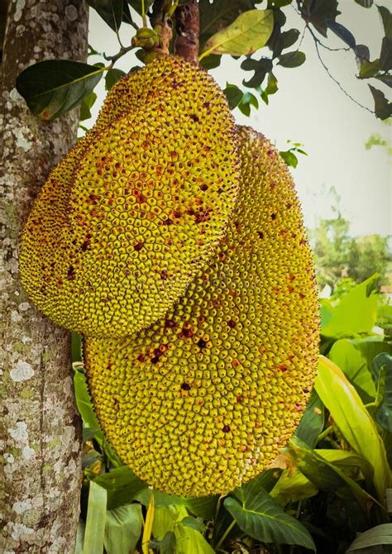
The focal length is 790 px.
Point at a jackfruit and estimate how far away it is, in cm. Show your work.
Position in the image: (220, 351)
Edges: (160, 489), (289, 174)
Apparent size = √((289 − 160)² + (489 − 174)²) = 340 px
Actual size ≈ 41.3 cm
Depth = focal length × actual size / apparent size = 790 × 41.3 / 340 = 96.0 cm
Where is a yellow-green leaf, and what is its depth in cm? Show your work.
Position in the image: (241, 35)
Edges: (200, 56), (273, 18)
Apparent size = √((273 − 200)² + (56 − 18)²) = 82 px
Actual size ≈ 10.7 cm
Depth = focal length × actual size / apparent size = 790 × 10.7 / 82 = 103.1 cm
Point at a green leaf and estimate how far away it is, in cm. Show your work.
Position in the image: (326, 474)
Edges: (289, 446), (375, 502)
Apparent size = √((375 − 289)² + (502 − 446)²) = 103 px
Actual size ≈ 18.2 cm
Depth = focal length × actual size / apparent size = 790 × 18.2 / 103 = 139.6 cm
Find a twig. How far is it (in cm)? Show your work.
Position in the image: (332, 76)
Edges: (307, 26), (373, 113)
Apparent size = √((373 − 307)² + (113 − 26)²) = 109 px
Actual size ≈ 17.7 cm
Depth = focal length × actual size / apparent size = 790 × 17.7 / 109 = 128.3 cm
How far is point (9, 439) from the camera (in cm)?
98.3
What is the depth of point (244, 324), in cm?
96.0
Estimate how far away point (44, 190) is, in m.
0.977
